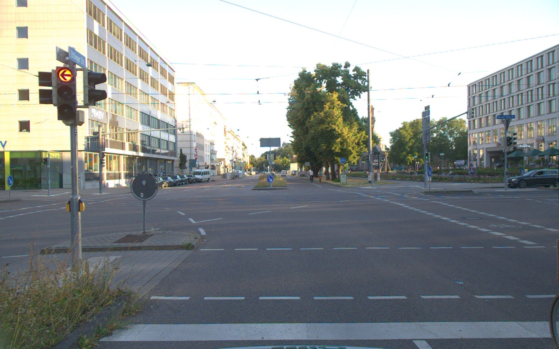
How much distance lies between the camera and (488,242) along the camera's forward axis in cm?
1067

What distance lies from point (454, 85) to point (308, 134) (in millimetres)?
50829

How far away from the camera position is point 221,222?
15.0m

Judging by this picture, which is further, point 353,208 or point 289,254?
point 353,208

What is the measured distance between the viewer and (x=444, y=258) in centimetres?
873

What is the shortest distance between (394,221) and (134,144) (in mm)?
62173

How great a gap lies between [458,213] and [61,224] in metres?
13.7

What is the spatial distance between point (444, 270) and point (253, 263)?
10.6 feet

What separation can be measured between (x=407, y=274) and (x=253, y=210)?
11471 millimetres

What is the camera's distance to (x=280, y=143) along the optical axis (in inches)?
1819

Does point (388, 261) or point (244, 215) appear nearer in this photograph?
point (388, 261)

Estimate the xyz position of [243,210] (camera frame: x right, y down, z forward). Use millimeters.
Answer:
(-1582, 1472, 18441)

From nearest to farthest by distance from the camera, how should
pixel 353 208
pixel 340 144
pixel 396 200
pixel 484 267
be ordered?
pixel 484 267 < pixel 353 208 < pixel 396 200 < pixel 340 144

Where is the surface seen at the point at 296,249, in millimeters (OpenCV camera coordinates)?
(262, 1547, 9850)

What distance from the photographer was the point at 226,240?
11.0 metres

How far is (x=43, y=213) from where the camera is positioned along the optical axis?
65.0ft

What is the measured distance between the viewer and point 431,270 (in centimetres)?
763

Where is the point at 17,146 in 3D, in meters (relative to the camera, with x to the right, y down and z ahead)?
(-29.61, -2.70, 52.30)

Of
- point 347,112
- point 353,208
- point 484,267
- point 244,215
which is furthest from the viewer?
point 347,112

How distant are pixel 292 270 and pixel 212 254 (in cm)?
212

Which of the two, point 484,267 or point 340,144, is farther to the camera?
point 340,144

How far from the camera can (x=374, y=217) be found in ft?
52.3

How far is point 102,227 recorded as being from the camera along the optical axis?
1424cm
